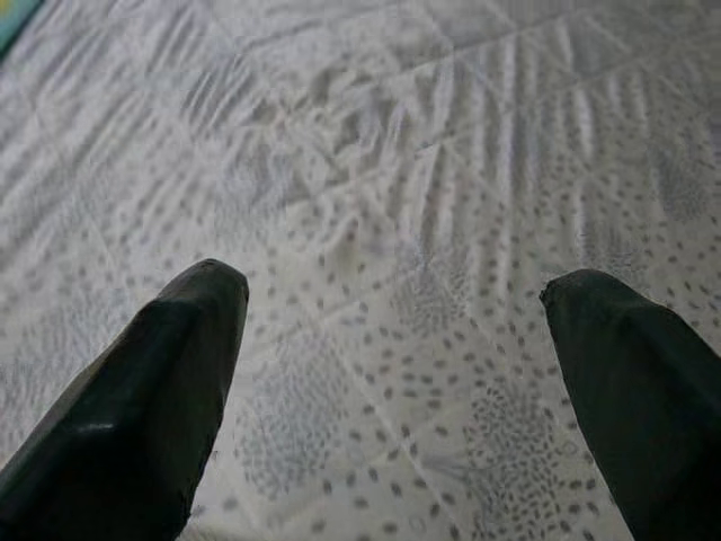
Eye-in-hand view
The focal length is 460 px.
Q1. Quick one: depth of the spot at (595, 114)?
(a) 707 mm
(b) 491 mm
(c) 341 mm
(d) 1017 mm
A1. b

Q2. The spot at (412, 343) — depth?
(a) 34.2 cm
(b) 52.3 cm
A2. a

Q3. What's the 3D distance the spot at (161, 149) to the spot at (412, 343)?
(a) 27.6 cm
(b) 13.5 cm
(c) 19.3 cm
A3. a

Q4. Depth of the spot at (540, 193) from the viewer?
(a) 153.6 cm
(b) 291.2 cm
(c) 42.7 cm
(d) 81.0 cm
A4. c

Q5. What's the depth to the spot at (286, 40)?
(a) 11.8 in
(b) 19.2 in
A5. b

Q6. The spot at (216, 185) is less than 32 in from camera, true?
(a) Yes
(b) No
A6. a

